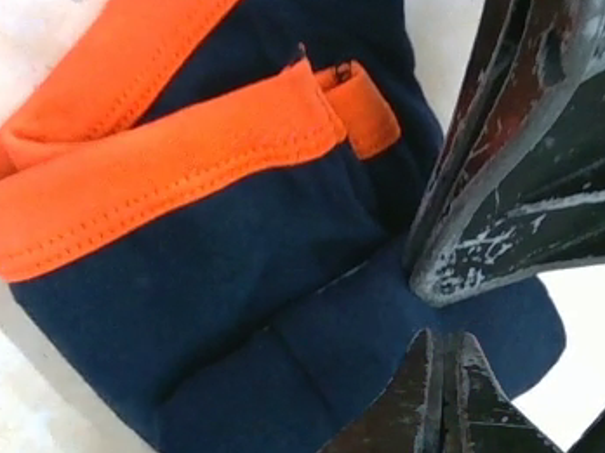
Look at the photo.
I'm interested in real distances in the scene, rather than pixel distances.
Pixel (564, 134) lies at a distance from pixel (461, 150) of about 2.3 cm.
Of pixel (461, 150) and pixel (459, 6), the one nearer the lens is pixel (461, 150).
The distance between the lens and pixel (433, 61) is 21.2 cm.
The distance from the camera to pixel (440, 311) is 17.5 cm.
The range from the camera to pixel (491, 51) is 13.7 cm.
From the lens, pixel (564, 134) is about 13.1 cm away.
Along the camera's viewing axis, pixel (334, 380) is 16.4 cm out.
